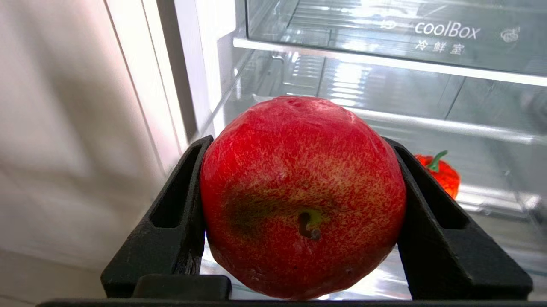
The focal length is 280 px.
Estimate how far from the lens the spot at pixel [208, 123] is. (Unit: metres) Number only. 0.449
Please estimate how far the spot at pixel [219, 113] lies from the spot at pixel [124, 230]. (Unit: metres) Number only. 0.575
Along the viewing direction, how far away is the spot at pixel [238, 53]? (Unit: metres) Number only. 0.386
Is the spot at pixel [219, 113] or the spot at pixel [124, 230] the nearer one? spot at pixel [219, 113]
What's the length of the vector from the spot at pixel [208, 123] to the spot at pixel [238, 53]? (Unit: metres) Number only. 0.126
